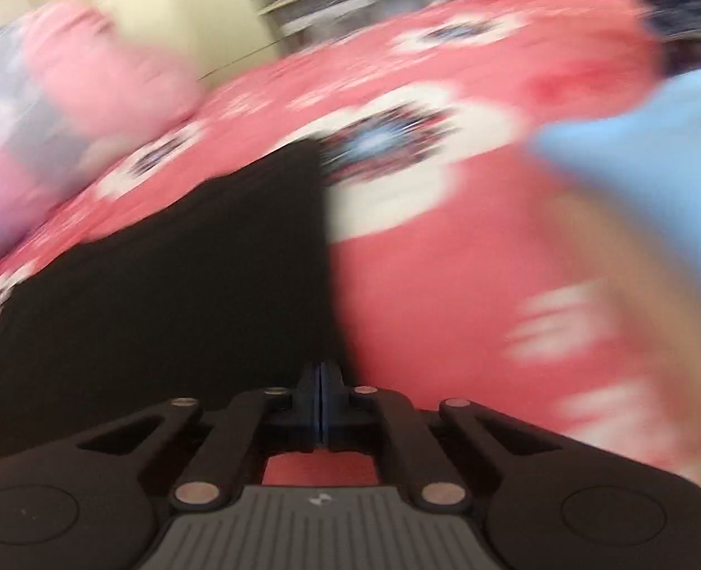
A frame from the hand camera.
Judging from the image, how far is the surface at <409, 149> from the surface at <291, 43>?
188.4 cm

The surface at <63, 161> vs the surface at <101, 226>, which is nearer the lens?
the surface at <101, 226>

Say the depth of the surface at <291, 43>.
180.5 cm

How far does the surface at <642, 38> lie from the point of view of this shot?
35.1 cm

